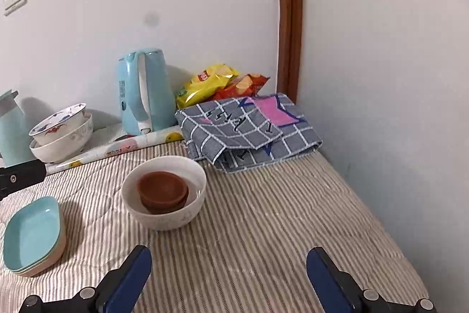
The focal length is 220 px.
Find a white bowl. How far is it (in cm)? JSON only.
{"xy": [188, 169], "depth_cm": 32.9}
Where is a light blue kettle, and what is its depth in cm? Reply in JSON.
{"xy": [146, 96], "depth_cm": 41.7}
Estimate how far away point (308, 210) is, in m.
0.332
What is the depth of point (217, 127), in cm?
42.6
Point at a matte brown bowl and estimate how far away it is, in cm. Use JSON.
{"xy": [164, 191], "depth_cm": 29.7}
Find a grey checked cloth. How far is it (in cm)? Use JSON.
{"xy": [239, 133], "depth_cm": 42.9}
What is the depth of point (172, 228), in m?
0.280
